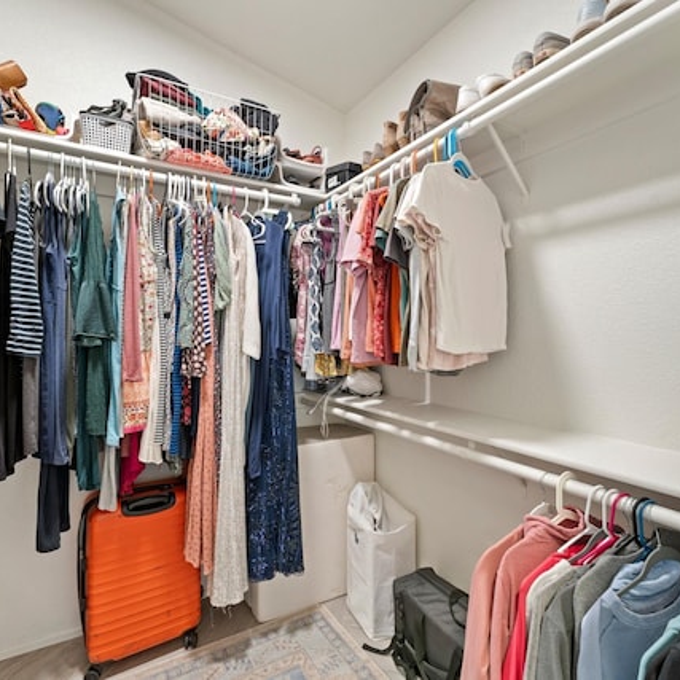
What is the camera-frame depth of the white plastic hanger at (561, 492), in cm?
102.4
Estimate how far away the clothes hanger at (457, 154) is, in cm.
124.9
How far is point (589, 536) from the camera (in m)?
0.964
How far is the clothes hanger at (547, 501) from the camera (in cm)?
109.9
